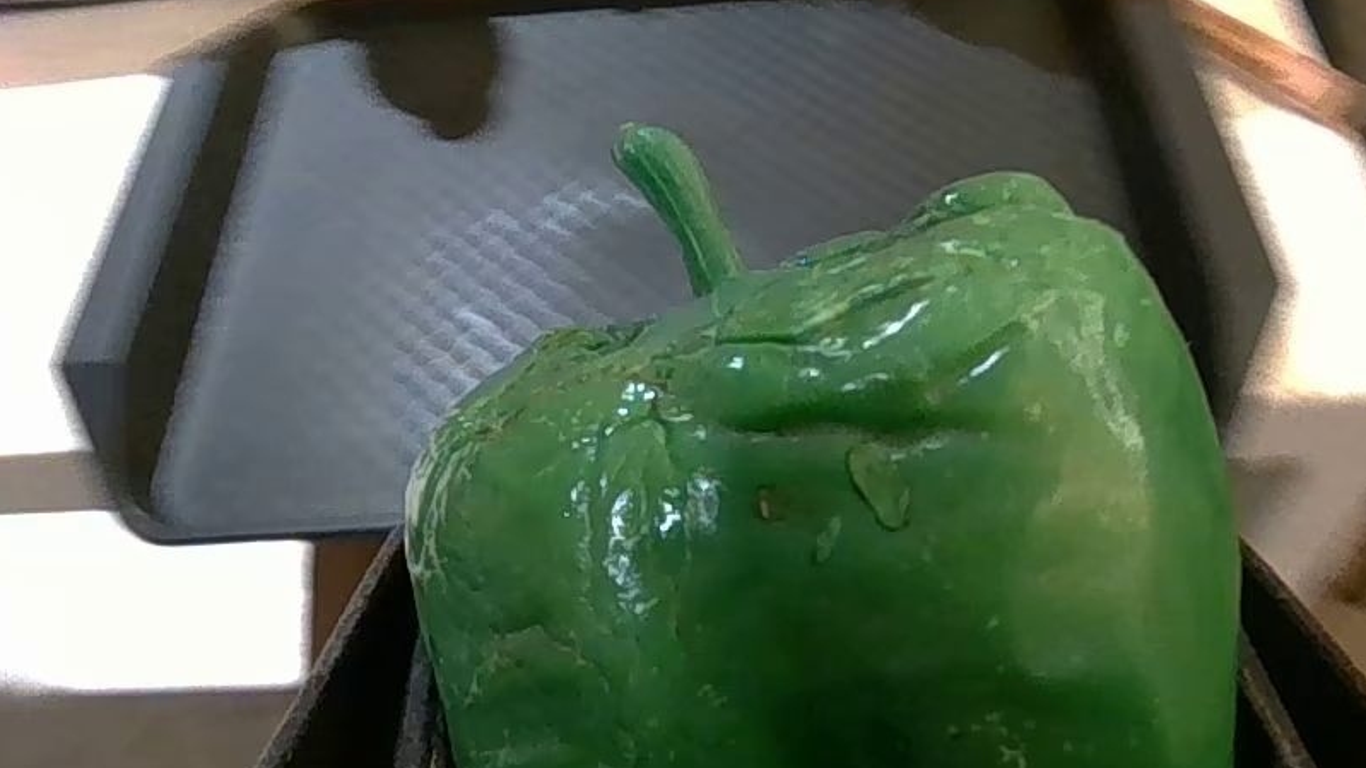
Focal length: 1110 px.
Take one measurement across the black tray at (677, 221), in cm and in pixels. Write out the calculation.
Physical size ≈ 42.1 cm
Edges: (83, 299), (1224, 151)
Size in the image = sqrt((1224 - 83)^2 + (299 - 151)^2) = 1151 px
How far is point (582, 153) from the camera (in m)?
0.466
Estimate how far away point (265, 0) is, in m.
0.544
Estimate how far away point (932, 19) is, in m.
0.498
